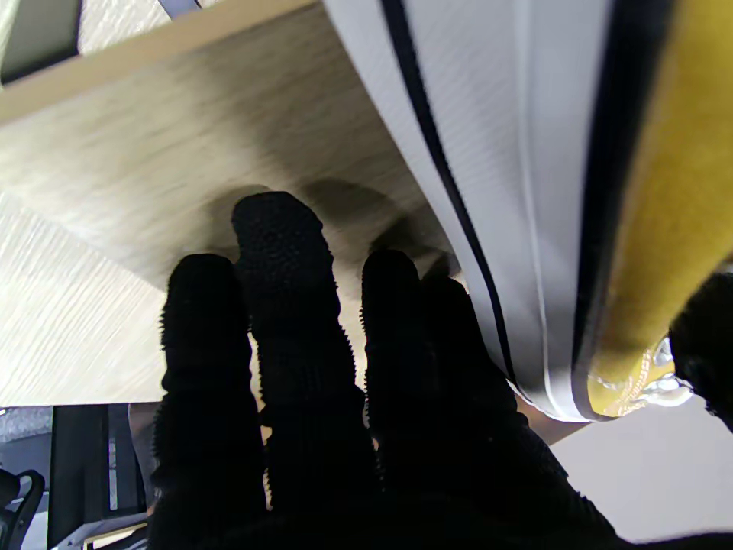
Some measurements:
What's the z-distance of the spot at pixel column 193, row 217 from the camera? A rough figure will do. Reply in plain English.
The depth of the spot at pixel column 193, row 217 is 9 cm.
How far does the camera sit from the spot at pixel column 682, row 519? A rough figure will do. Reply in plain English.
The spot at pixel column 682, row 519 sits 25 cm from the camera.
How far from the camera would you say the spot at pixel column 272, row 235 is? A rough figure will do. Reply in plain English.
The spot at pixel column 272, row 235 appears at a camera distance of 9 cm.
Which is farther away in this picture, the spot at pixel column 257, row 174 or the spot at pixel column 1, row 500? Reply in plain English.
Of the spot at pixel column 257, row 174 and the spot at pixel column 1, row 500, the one farther from the camera is the spot at pixel column 1, row 500.
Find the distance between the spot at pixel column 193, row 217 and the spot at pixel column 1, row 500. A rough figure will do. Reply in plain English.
Measured in 3D, the distance from the spot at pixel column 193, row 217 to the spot at pixel column 1, row 500 is 133 cm.
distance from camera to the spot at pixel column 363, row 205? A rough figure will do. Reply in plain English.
The spot at pixel column 363, row 205 appears at a camera distance of 10 cm.
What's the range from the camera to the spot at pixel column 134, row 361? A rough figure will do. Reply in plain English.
The depth at the spot at pixel column 134, row 361 is 39 cm.
